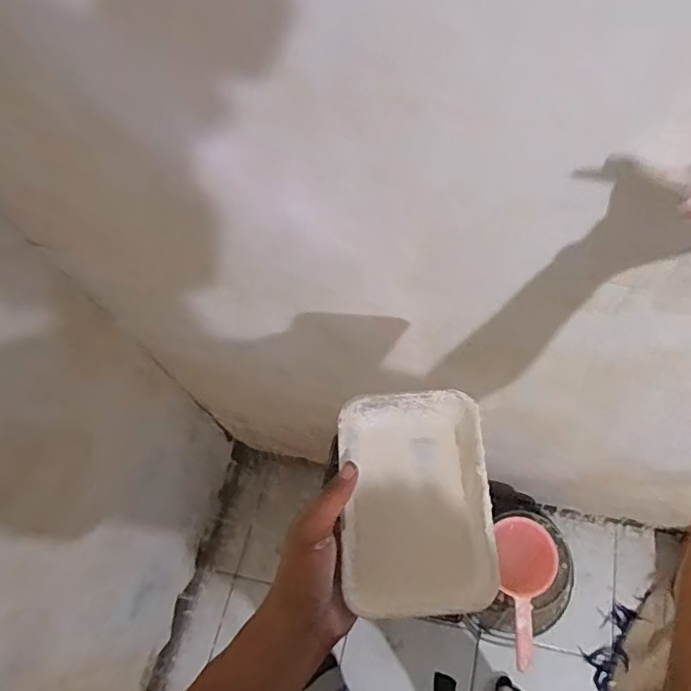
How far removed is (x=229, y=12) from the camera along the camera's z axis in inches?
14.51

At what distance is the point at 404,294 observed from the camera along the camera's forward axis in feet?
2.062

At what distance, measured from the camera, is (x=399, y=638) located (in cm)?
124.9

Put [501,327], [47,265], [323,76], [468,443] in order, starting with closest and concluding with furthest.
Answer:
[323,76], [468,443], [501,327], [47,265]

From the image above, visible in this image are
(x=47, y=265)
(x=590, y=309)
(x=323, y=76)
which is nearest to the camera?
(x=323, y=76)

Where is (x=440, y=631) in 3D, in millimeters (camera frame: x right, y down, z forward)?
(220, 644, 1252)

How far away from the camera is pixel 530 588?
0.982 meters

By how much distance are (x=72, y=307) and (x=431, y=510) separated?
61.4 cm

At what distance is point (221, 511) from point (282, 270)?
969mm

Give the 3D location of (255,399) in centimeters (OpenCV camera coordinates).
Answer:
(-15.1, 9.2, 99.7)

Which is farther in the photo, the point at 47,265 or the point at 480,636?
the point at 480,636

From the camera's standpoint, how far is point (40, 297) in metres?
0.788

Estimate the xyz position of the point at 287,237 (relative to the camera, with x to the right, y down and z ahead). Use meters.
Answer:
(-0.058, -0.115, 0.597)

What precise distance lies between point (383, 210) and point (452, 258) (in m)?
0.086

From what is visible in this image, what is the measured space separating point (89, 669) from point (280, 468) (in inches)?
23.70

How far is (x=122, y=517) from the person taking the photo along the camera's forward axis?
104.9 centimetres

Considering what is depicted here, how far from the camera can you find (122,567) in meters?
1.071

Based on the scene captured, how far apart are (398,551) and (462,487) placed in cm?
7.6

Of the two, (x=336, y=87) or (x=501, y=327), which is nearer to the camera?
(x=336, y=87)

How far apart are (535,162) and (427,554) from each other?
1.069 ft

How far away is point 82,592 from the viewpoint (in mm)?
969

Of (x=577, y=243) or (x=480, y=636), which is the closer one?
(x=577, y=243)

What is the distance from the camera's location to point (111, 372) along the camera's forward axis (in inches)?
36.97
